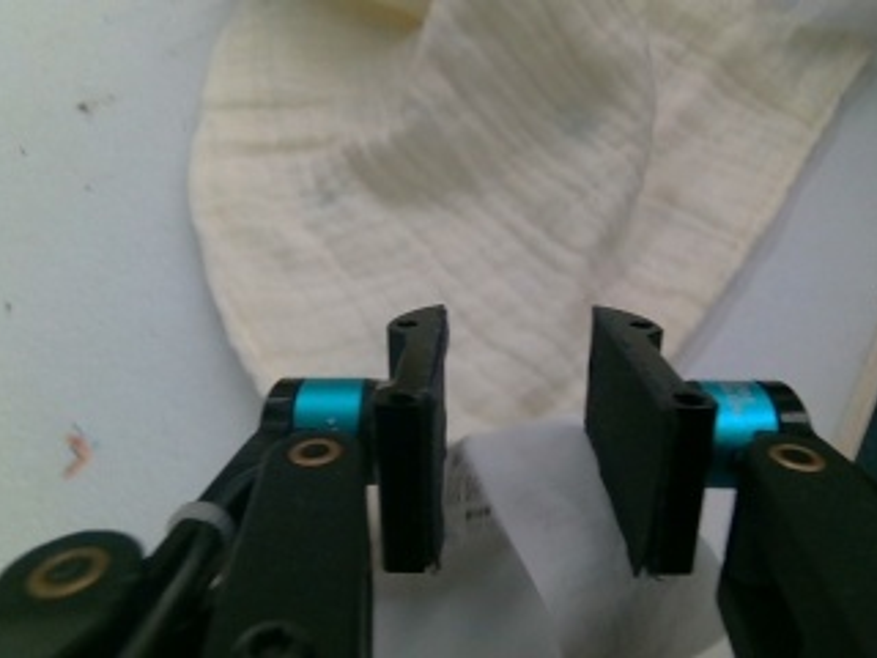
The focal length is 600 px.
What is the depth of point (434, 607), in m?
0.13
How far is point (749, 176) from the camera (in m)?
0.21
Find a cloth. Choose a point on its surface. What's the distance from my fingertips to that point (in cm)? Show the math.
Where the fingertips would meet: at (511, 368), depth: about 11.4 cm
Cloth: at (519, 160), depth: about 19.2 cm
Ahead = object depth - fingertip depth = 19.2 - 11.4 = 7.8 cm
Right of the fingertips: about 0.9 cm
Down from the fingertips: about -6.2 cm
Straight-line distance = sqrt(ahead^2 + right^2 + down^2) = sqrt(7.8^2 + 0.9^2 + (-6.2)^2) = 10.0 cm
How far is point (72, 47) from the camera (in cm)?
23.4
